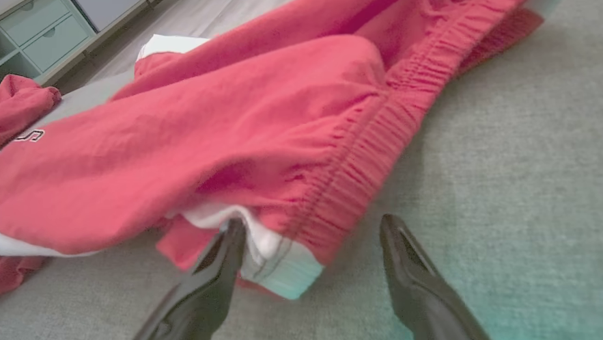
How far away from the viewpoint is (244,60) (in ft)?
0.58

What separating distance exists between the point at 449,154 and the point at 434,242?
39 millimetres

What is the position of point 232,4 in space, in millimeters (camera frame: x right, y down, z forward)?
(-407, -974, 2077)

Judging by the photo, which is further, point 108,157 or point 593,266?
point 108,157

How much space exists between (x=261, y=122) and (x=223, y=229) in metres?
0.06

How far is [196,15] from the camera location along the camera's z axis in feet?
7.29

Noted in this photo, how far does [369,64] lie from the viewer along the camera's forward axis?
12.7 cm

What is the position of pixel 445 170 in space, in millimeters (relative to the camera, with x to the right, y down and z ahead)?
(54, 0, 125)

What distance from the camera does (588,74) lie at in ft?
0.43

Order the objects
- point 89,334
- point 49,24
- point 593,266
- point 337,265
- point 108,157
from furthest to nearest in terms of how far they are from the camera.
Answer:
point 49,24 > point 108,157 > point 89,334 > point 337,265 > point 593,266

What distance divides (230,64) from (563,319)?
0.17 meters

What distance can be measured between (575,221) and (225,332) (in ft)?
0.39

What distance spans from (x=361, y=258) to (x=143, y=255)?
0.11 meters

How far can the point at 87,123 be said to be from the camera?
0.609ft

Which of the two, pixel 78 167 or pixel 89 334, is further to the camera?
pixel 78 167

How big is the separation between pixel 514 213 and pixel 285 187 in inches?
2.89

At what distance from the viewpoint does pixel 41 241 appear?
0.14 meters

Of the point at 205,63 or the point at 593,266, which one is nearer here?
the point at 593,266

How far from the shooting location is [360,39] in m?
0.14

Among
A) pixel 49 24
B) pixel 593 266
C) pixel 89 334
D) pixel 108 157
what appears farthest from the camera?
pixel 49 24

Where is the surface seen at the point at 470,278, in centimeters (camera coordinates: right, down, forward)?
(5.1, 3.2, 9.7)

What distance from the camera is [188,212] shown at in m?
0.12

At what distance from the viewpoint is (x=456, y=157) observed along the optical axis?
12.7 cm
